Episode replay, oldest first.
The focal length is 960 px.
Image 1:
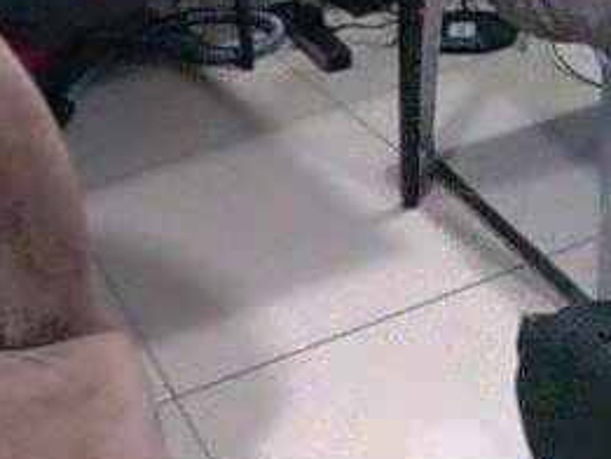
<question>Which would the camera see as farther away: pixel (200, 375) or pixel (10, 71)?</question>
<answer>pixel (200, 375)</answer>
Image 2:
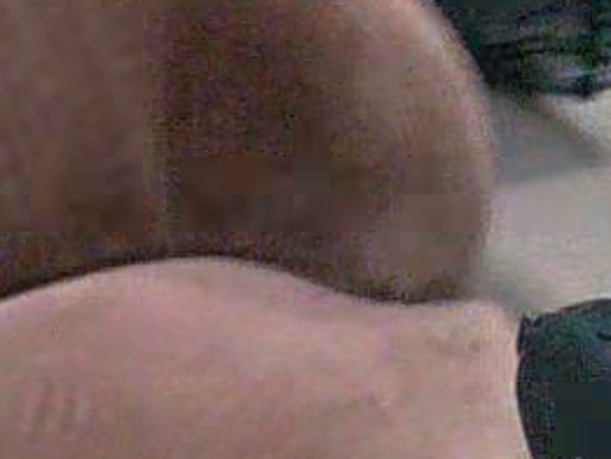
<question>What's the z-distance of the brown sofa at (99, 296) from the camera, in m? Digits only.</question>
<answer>0.90</answer>
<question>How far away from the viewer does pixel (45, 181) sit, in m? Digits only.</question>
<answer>0.91</answer>
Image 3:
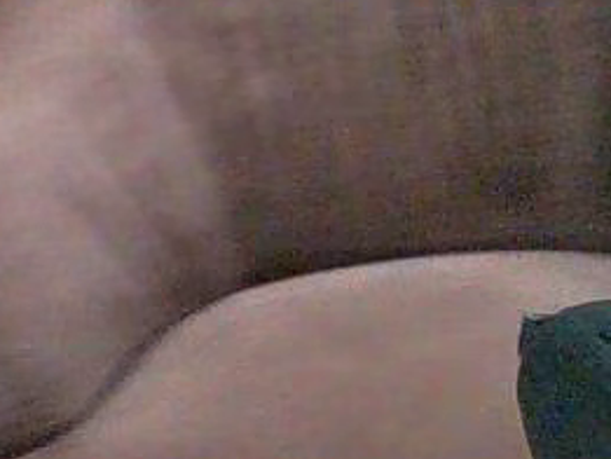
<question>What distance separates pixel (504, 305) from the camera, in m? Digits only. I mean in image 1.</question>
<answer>1.27</answer>
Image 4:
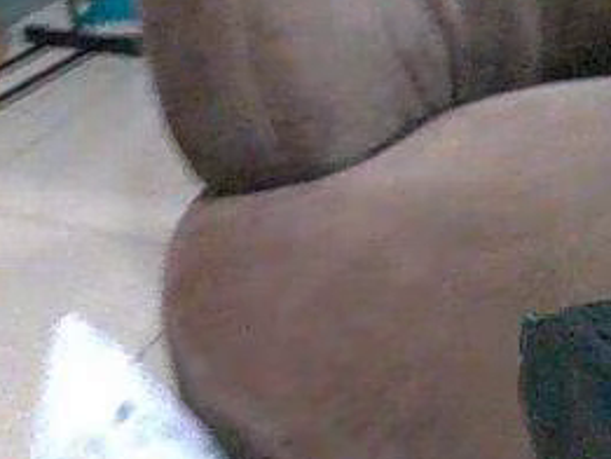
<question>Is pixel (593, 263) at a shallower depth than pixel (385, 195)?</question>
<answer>yes</answer>
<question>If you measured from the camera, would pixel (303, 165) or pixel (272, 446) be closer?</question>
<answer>pixel (272, 446)</answer>
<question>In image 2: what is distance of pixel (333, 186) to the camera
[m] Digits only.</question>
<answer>0.84</answer>
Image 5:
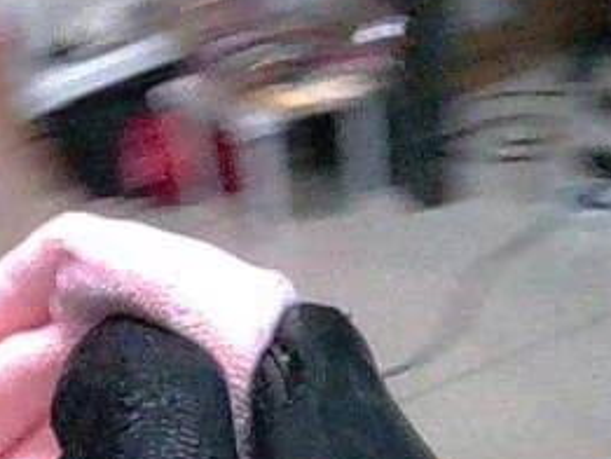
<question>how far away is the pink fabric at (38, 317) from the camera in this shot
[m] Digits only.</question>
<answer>0.10</answer>
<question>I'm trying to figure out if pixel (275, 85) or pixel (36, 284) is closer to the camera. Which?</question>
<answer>pixel (36, 284)</answer>
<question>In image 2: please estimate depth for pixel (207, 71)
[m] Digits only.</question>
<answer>0.89</answer>
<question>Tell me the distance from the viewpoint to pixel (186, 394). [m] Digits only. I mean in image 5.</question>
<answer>0.07</answer>
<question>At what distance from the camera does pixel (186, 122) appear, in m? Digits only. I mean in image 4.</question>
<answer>0.68</answer>
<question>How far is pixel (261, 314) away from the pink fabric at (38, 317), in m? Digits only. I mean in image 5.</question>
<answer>0.03</answer>
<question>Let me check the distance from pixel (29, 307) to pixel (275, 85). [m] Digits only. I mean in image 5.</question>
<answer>1.36</answer>
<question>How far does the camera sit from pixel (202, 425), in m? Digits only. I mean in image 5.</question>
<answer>0.07</answer>
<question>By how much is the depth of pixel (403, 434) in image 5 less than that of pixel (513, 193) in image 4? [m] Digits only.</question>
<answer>0.54</answer>
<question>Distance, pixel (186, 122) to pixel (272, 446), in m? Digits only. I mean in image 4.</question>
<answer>0.26</answer>
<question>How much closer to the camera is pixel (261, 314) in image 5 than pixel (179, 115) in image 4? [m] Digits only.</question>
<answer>0.59</answer>
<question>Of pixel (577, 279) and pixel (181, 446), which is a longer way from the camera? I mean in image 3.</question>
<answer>pixel (577, 279)</answer>
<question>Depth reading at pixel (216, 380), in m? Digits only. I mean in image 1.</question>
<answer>1.20</answer>
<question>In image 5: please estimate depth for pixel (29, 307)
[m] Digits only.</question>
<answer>0.10</answer>
